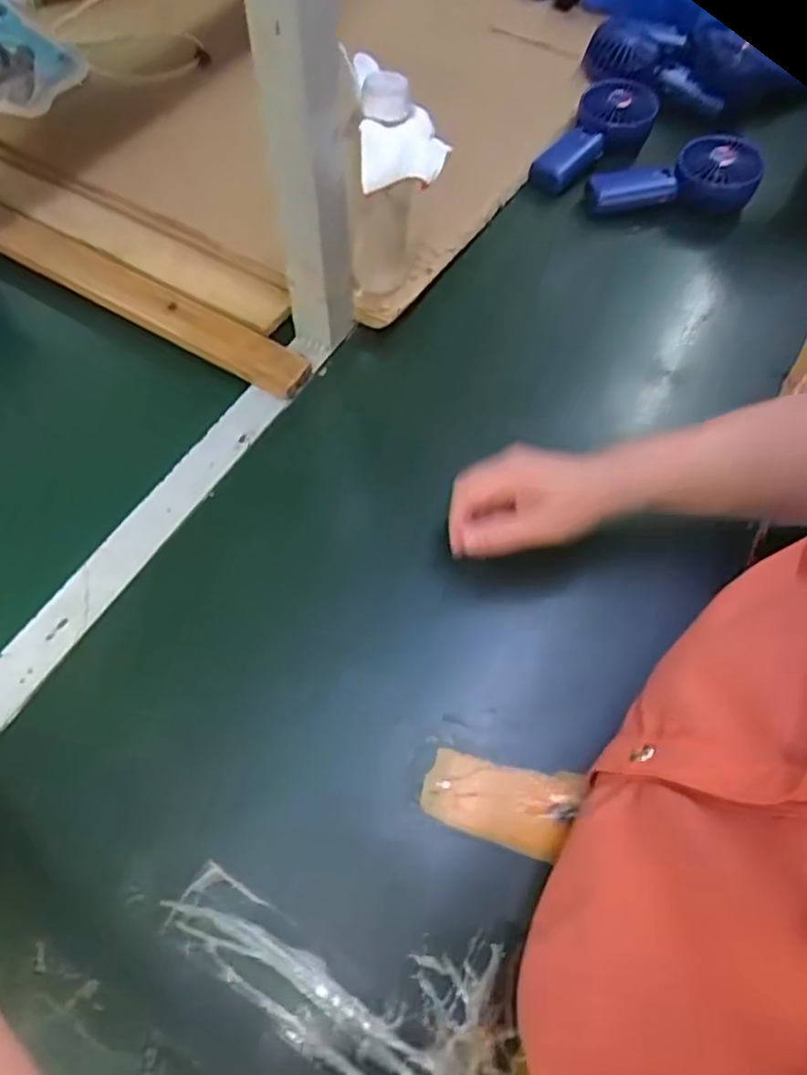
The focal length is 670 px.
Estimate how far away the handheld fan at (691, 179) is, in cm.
70.9
